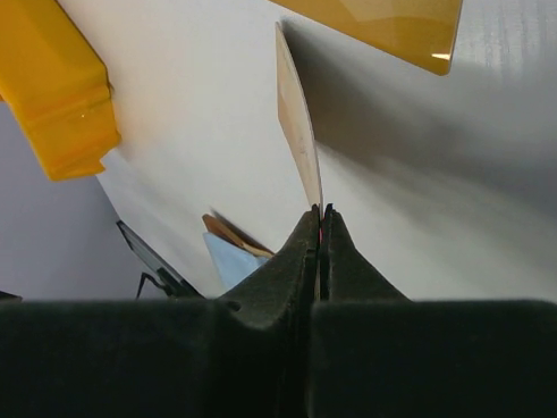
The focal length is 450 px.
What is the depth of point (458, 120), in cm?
13.4
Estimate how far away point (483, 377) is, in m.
0.031
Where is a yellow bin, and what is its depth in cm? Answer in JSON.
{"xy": [38, 66], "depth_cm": 35.9}
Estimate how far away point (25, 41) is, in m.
0.365
